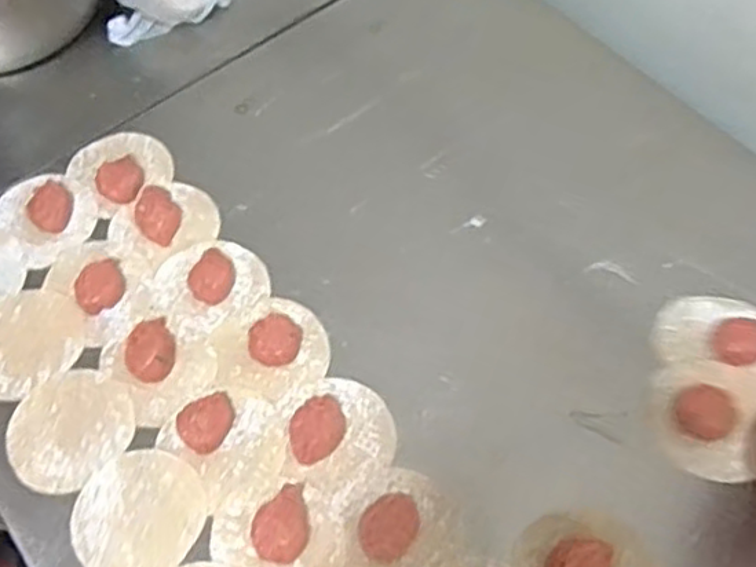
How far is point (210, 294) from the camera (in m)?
0.603
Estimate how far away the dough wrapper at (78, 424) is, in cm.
56.0
